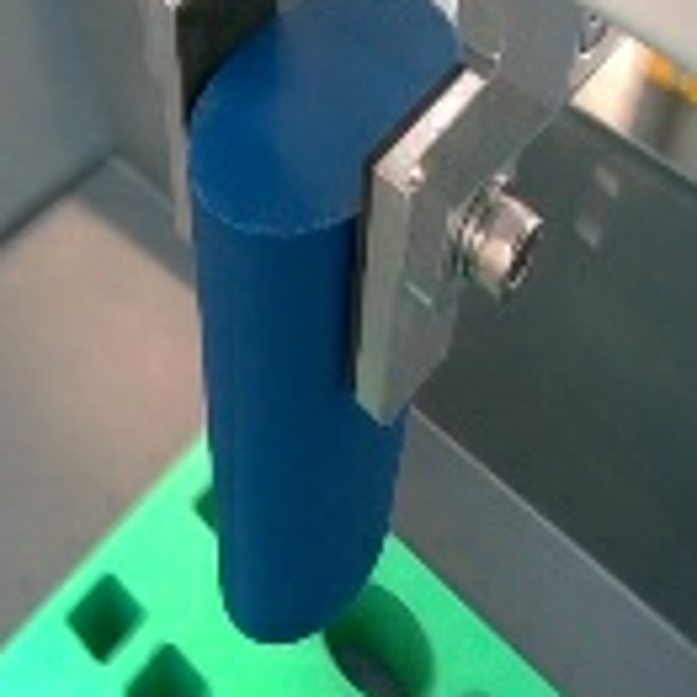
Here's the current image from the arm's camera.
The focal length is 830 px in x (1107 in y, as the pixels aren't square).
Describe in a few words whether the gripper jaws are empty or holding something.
Holding a blue peg
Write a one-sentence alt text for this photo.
A metal gripper holds a blue peg above a green board with holes in it.
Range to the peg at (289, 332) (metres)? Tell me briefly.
That's 0.129 meters.
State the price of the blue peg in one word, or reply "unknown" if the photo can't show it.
Unknown
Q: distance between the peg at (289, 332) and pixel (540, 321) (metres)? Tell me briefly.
Estimated: 0.311 meters.
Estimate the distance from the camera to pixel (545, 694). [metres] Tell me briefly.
It's about 0.346 meters away.
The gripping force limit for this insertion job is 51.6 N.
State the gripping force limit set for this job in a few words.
51.6 N
